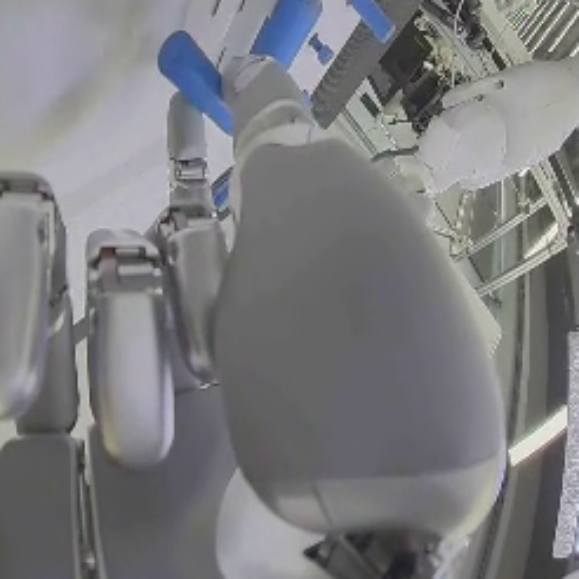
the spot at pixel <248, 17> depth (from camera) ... 13 cm
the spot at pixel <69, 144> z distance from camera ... 11 cm
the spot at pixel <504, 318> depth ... 209 cm
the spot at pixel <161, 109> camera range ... 15 cm
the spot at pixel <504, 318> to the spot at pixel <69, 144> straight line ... 260 cm
